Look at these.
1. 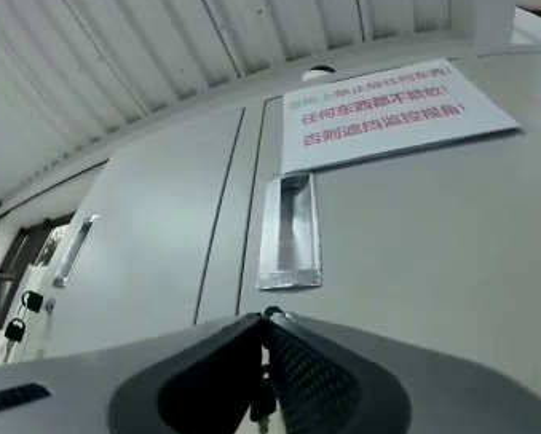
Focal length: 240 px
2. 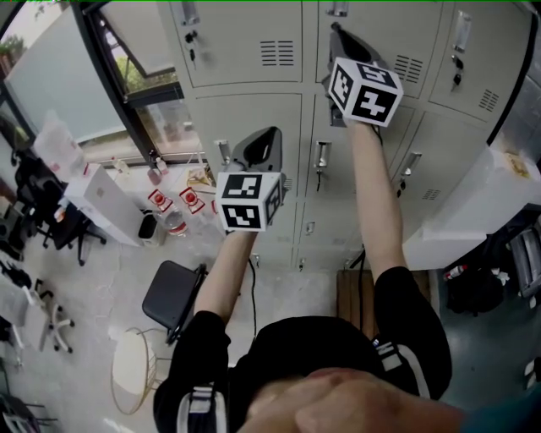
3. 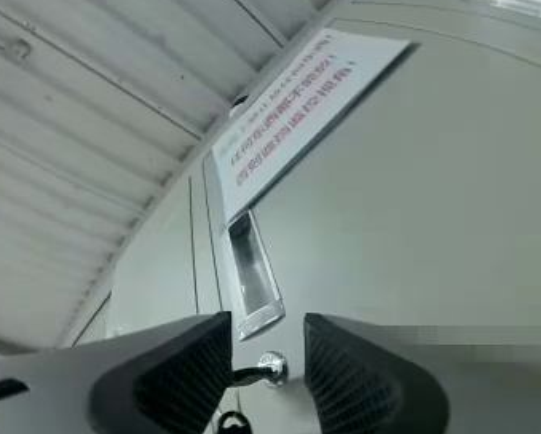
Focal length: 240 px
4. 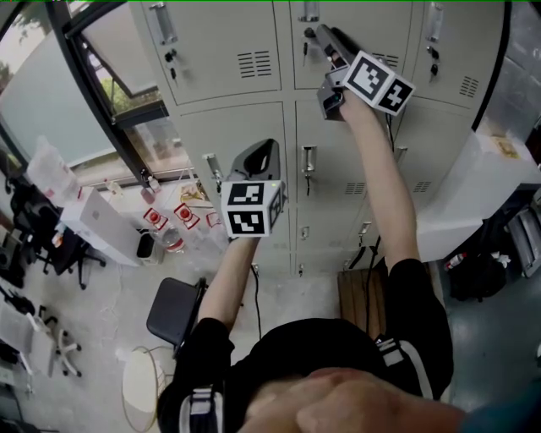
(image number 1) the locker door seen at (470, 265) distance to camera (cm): 11.7
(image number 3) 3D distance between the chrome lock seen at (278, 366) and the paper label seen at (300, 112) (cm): 20.2
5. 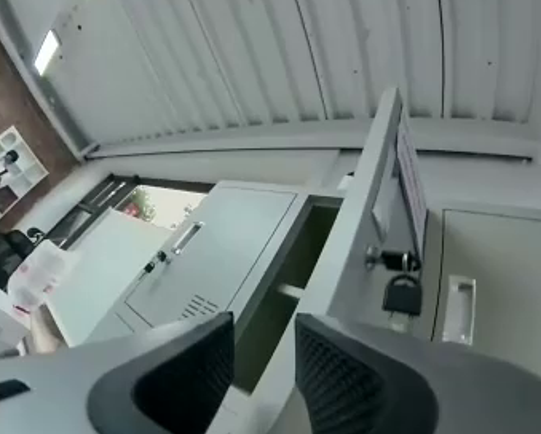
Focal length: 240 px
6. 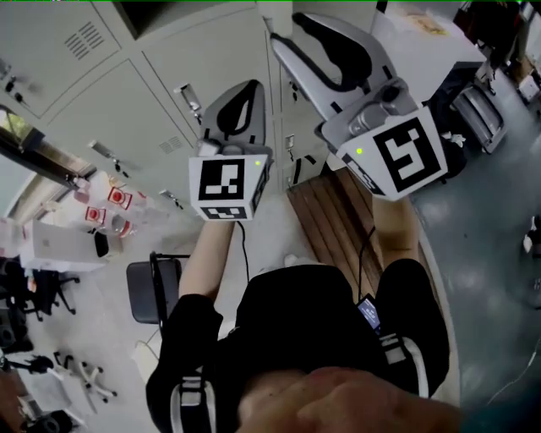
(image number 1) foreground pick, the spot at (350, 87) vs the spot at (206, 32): spot at (350, 87)
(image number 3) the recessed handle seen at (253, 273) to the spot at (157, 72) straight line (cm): 137.8
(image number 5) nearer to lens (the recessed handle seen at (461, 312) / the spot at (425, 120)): recessed handle seen at (461, 312)
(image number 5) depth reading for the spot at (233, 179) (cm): 214.4
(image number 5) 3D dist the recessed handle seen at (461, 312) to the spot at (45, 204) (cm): 514.1
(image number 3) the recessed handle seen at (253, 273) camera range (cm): 17.5
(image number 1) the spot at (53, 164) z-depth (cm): 201.7
